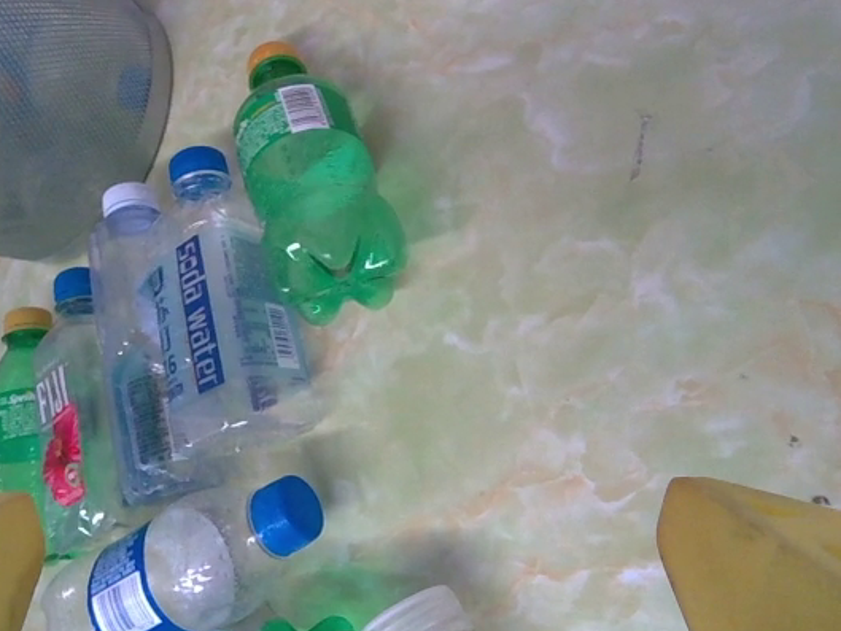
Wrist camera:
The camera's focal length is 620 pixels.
To shift the view from the blue-capped bottle at (202, 566) toward the green bottle at (334, 234), should the camera pan left or right?
(A) left
(B) right
B
If your gaze crosses the photo side to side and lands on the blue-capped bottle at (202, 566) earlier than the green bottle at (334, 234), which edge is it heading toward, left or right?
(A) left
(B) right
B
